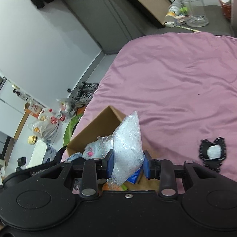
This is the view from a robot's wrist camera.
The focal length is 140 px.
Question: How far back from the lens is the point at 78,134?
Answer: The camera is 305 millimeters from the point at 78,134.

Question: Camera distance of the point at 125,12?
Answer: It's roughly 500 millimeters from the lens.

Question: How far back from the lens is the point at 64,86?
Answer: Depth: 1319 millimeters.

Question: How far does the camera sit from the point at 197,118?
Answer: About 263 millimeters from the camera.

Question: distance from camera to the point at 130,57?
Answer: It's about 485 millimeters away.

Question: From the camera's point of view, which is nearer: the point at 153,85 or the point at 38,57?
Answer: Closer: the point at 153,85

